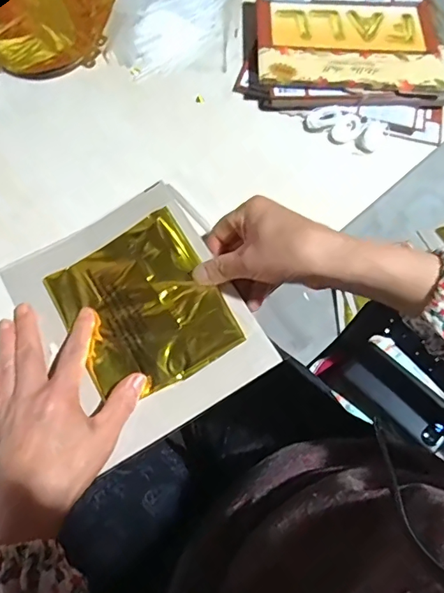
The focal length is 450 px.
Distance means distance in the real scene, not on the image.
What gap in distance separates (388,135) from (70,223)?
0.332m

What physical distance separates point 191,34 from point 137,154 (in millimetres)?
168

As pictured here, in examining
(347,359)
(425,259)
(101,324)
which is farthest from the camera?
(347,359)

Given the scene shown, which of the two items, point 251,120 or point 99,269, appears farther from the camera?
point 251,120

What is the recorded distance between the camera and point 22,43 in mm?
496

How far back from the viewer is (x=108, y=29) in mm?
500

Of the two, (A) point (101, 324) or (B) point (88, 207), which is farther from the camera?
(B) point (88, 207)

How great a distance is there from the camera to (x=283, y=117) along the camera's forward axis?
0.480 metres

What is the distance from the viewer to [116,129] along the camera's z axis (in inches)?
18.19

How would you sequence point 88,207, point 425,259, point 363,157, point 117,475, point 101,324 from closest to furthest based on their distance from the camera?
1. point 425,259
2. point 101,324
3. point 88,207
4. point 363,157
5. point 117,475

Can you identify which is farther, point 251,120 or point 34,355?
point 251,120

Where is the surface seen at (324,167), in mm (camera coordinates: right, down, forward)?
(104, -131, 459)

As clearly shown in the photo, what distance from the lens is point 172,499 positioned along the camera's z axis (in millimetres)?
522

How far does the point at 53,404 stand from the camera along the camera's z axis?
1.013ft

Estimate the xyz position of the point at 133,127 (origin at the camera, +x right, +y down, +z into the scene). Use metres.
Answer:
(-0.092, -0.175, 0.465)

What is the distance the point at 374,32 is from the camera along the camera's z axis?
49.9cm

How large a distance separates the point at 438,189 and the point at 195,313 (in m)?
1.228

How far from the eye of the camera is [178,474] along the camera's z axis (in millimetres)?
566

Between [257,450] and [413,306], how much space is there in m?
0.311

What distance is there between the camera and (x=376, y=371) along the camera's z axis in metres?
0.641

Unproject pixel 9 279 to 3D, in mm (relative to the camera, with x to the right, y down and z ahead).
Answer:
(-185, -15, 390)

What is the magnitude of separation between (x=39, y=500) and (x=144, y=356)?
0.125 meters

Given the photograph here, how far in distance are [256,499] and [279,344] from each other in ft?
2.859
